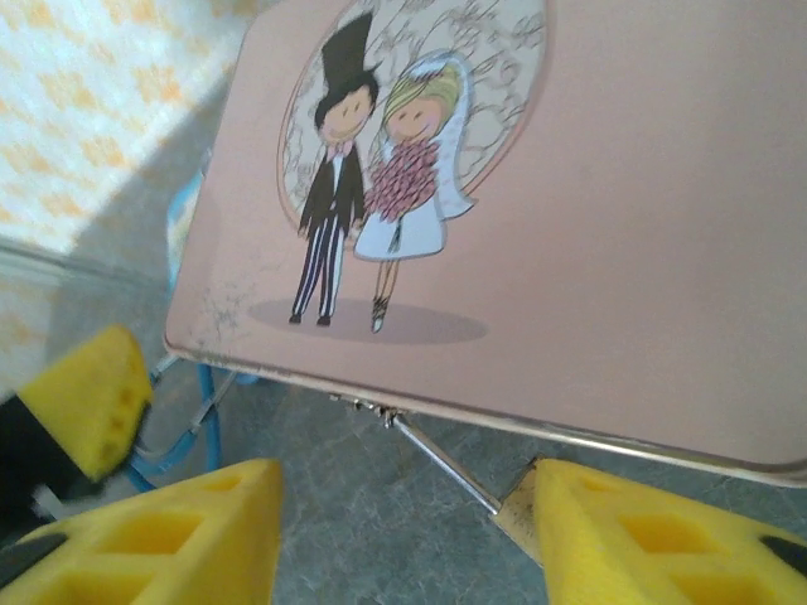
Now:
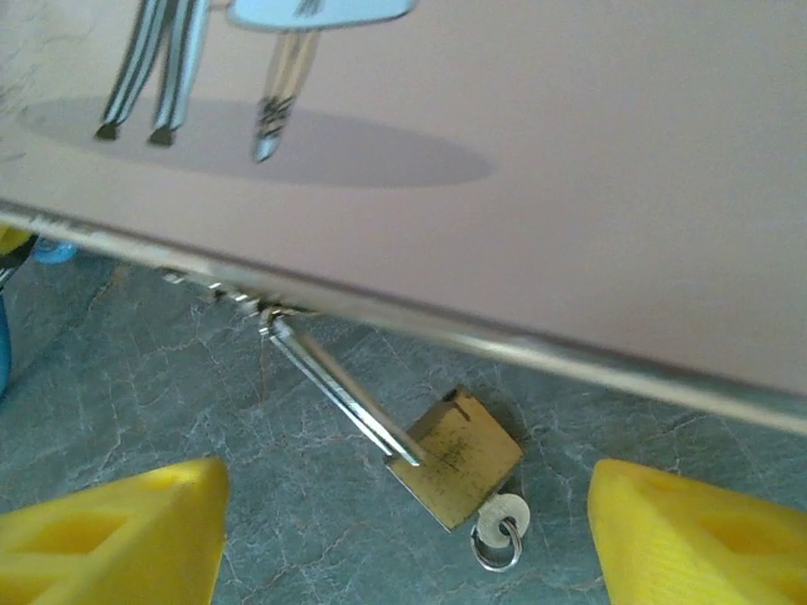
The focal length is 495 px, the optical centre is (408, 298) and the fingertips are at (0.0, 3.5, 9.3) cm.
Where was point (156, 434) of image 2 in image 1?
[327, 508]
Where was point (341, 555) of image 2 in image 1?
[470, 601]
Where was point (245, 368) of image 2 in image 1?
[389, 453]
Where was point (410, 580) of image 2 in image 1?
out of view
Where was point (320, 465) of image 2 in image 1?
[449, 527]
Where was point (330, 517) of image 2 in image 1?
[460, 570]
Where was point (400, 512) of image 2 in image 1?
[513, 563]
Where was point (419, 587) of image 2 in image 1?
out of view
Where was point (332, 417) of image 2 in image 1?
[455, 488]
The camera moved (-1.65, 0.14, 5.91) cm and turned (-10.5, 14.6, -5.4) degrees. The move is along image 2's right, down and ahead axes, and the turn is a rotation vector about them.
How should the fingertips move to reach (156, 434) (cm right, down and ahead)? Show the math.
In image 1: (327, 508)
Lens distortion: small
With the camera's turn undone = (327, 508) rotated by (10.5, -14.6, 5.4) degrees = (182, 405)
Parallax in y = 405 - 434 = -29 px
Pixels from centre = 405 - 298 = 107 px
Depth = (focal length * move down - pixels from centre * move ahead) / parallax = (495 * 0.14 - 107 * 5.91) / (-29) = (69.3 - 632.37) / (-29) = -563.07 / (-29) = 19.4 cm
Right of the camera = (x - centre x) * depth / focal length = (156 - 408) * 19.4 / 495 = -9.9 cm
Down from the camera = (y - centre y) * depth / focal length = (434 - 298) * 19.4 / 495 = 5.3 cm
Offset = (right, down, depth) - fingertips = (-9.9, 5.3, 19.4) - (0.0, 3.5, 9.3) = (-9.9, 1.8, 10.1) cm
Would the fingertips close on that exact spot? no
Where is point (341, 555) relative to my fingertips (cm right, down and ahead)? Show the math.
In image 1: (470, 601)
Lens distortion: small
With the camera's turn undone = (470, 601) rotated by (10.5, -14.6, 5.4) degrees = (321, 488)
Parallax in y = 488 - 555 = -67 px
Pixels from centre = 488 - 298 = 190 px
Depth = (focal length * move down - pixels from centre * move ahead) / parallax = (495 * 0.14 - 190 * 5.91) / (-67) = (69.3 - 1122.9) / (-67) = -1053.6 / (-67) = 15.7 cm
Right of the camera = (x - centre x) * depth / focal length = (341 - 408) * 15.7 / 495 = -2.1 cm
Down from the camera = (y - centre y) * depth / focal length = (555 - 298) * 15.7 / 495 = 8.2 cm
Offset = (right, down, depth) - fingertips = (-2.1, 8.2, 15.7) - (0.0, 3.5, 9.3) = (-2.1, 4.7, 6.4) cm
Would the fingertips close on that exact spot? no
